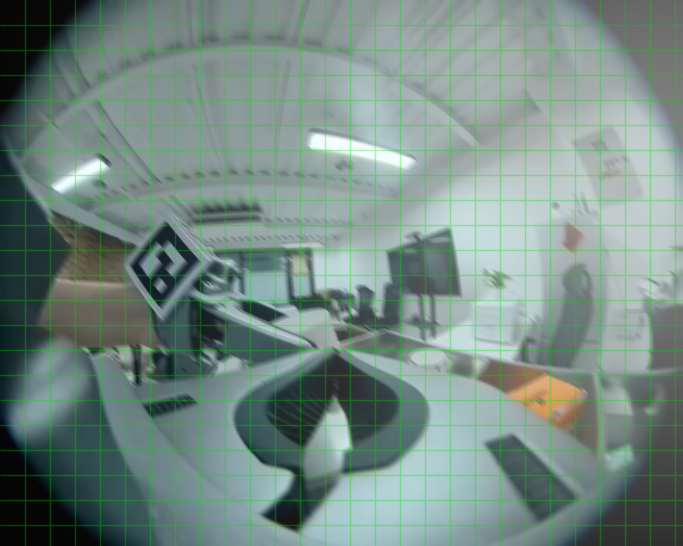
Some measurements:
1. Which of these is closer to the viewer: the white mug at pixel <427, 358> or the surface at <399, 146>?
The white mug at pixel <427, 358>
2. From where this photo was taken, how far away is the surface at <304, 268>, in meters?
4.44 m
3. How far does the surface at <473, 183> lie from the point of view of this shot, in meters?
1.44 m
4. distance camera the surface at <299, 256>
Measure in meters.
4.40 m
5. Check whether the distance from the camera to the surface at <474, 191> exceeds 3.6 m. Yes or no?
No
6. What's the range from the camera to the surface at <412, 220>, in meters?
2.46 m
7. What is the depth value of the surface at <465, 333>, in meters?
1.03 m
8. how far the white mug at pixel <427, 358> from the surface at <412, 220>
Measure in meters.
2.66 m
